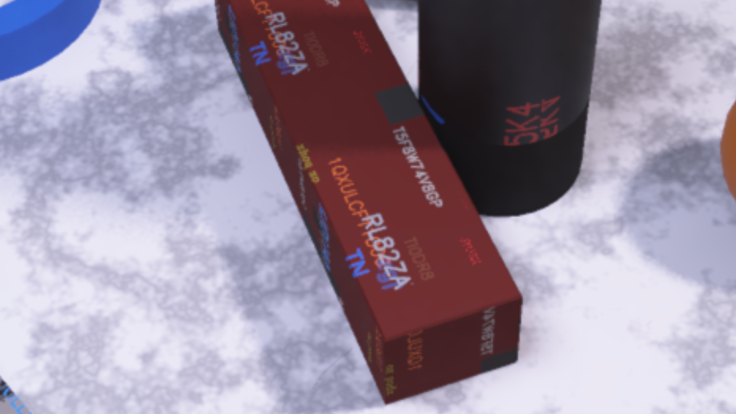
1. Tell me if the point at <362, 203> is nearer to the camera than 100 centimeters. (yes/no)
Yes
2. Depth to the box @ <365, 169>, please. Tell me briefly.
The box @ <365, 169> sits about 58.7 centimeters away.
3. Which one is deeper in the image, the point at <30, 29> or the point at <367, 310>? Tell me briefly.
The more distant is the point at <30, 29>.
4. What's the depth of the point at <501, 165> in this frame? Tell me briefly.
Somewhere near 60.0 centimeters.
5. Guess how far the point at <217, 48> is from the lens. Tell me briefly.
67.7 centimeters or so.
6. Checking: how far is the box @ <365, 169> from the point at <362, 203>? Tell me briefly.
Looks like 1.4 centimeters.
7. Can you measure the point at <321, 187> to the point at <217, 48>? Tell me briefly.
About 11.7 centimeters, straight-line.
